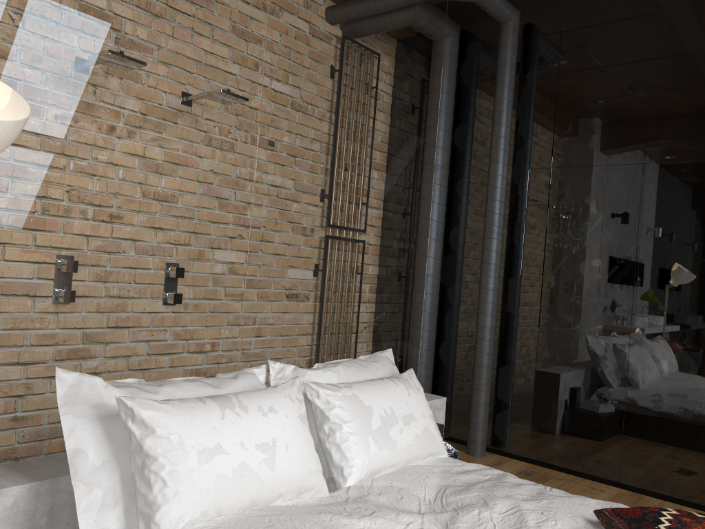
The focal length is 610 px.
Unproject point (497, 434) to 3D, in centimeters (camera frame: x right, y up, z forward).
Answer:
(102, -120, 431)

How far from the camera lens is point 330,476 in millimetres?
2405

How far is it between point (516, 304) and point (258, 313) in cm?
223

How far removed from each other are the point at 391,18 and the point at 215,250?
1699 mm

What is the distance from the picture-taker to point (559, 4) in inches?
166

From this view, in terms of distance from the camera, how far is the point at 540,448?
4.10m

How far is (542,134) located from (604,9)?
0.88 metres

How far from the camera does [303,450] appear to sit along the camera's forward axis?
2058 millimetres

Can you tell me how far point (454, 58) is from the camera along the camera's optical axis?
4.51 m

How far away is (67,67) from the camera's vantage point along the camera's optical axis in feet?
6.54

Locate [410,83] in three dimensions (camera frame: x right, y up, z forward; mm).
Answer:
(331, 1033, 3476)

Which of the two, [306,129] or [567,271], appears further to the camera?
[567,271]

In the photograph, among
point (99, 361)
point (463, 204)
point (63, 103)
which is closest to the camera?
point (63, 103)

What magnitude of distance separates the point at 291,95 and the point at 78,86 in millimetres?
991

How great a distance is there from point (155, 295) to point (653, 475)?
3104mm

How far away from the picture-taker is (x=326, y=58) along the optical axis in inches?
115

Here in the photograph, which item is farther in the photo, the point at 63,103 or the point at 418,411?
the point at 418,411

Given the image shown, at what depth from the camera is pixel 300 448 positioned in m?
2.05

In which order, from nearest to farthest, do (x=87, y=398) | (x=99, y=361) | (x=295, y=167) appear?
1. (x=87, y=398)
2. (x=99, y=361)
3. (x=295, y=167)

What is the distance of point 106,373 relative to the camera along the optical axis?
2155 mm

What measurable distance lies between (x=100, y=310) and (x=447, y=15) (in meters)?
3.44

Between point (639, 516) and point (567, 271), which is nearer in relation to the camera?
point (639, 516)

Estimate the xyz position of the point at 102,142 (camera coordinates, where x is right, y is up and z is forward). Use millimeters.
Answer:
(-858, 418, 2098)
